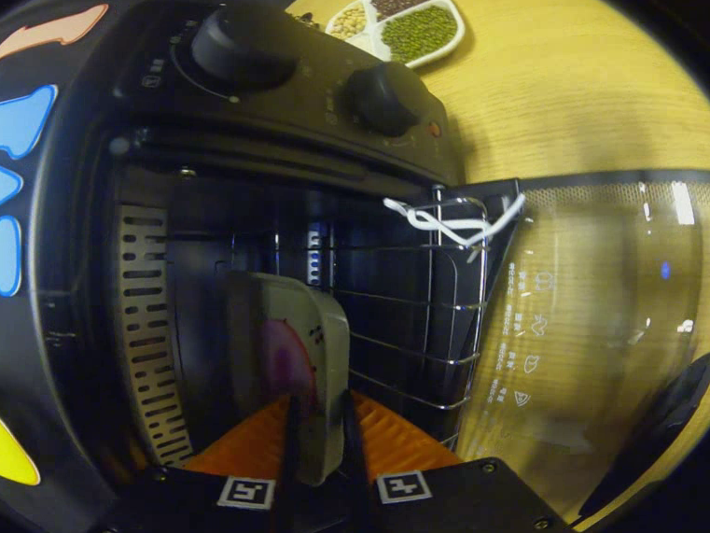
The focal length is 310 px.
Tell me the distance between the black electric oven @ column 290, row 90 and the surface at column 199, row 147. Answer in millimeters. 40 millimetres
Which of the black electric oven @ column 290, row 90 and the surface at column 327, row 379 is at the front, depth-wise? The black electric oven @ column 290, row 90
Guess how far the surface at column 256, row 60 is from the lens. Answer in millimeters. 67 millimetres
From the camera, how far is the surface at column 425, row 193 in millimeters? 144 millimetres
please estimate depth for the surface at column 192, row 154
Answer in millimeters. 72 millimetres
